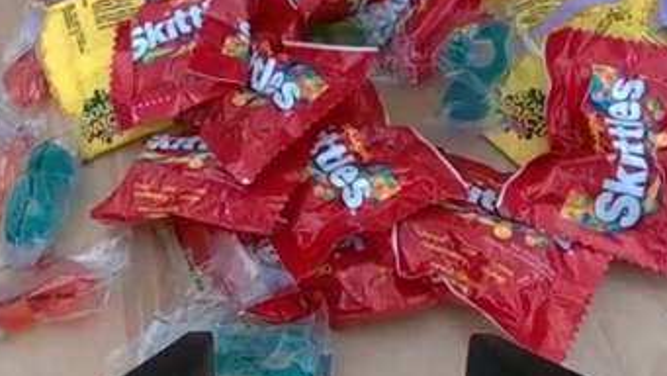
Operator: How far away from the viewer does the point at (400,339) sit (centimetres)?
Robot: 22.2 cm.
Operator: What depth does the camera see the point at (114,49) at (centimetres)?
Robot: 26.6 cm.
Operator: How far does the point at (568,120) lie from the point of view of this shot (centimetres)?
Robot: 23.5 cm.
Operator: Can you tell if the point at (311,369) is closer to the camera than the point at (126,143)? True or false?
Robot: True.
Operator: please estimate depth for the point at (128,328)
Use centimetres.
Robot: 23.1 cm.
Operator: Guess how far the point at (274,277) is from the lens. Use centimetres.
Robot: 21.4 cm.
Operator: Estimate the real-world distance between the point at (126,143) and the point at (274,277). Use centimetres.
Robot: 10.1 cm.
